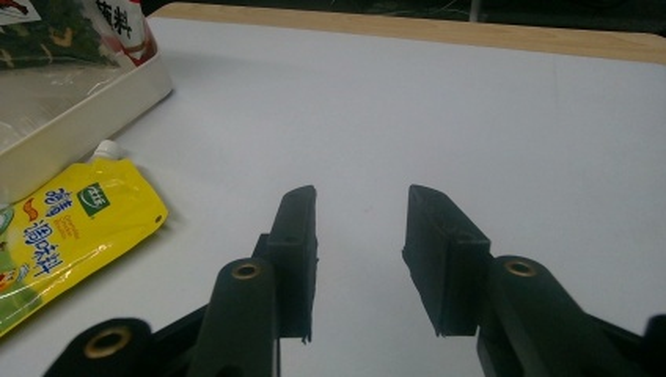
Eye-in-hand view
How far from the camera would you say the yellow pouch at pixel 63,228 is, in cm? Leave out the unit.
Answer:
28.0
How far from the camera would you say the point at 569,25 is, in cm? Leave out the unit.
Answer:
153.2
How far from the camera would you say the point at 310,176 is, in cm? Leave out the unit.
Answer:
29.4
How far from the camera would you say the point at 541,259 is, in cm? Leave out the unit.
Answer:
21.8
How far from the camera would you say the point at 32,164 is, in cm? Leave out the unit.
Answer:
31.3
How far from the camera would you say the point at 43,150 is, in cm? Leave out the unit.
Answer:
31.6
